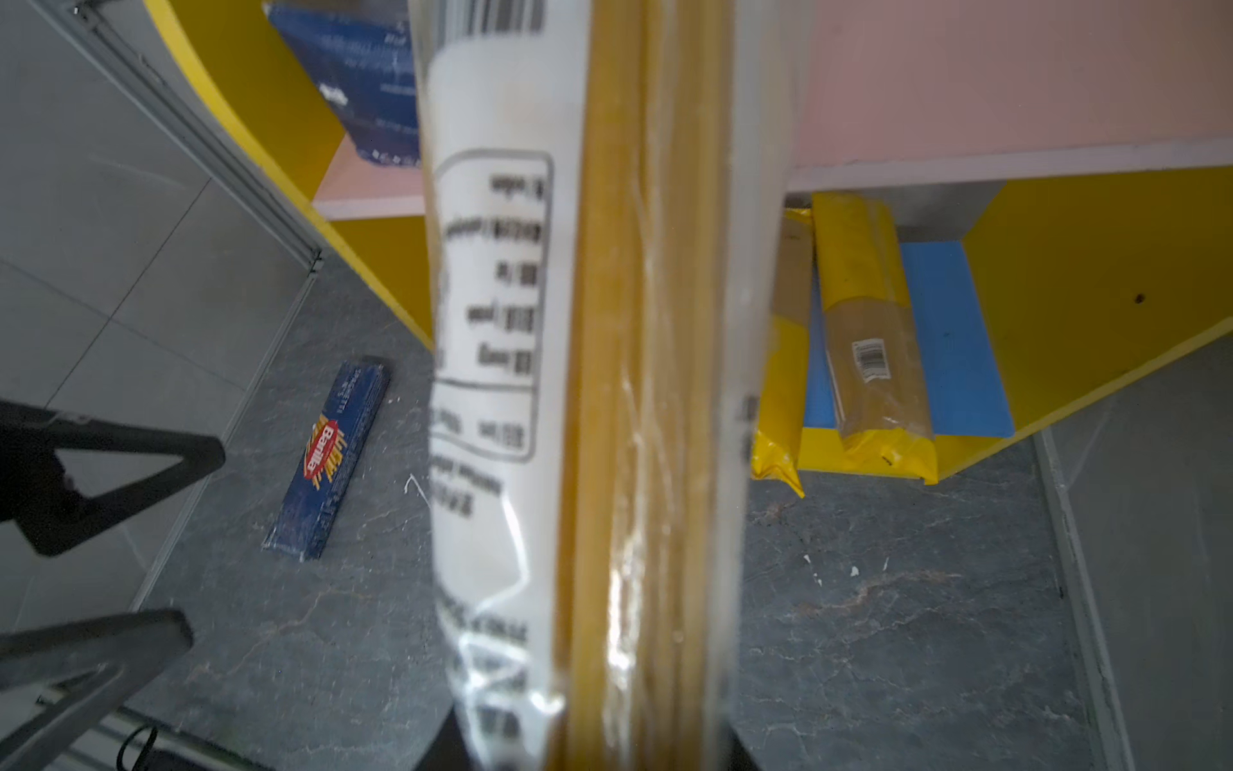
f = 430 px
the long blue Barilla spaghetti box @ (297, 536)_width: 74 mm
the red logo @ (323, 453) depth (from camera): 614 mm
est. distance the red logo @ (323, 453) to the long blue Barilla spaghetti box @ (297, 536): 105 mm
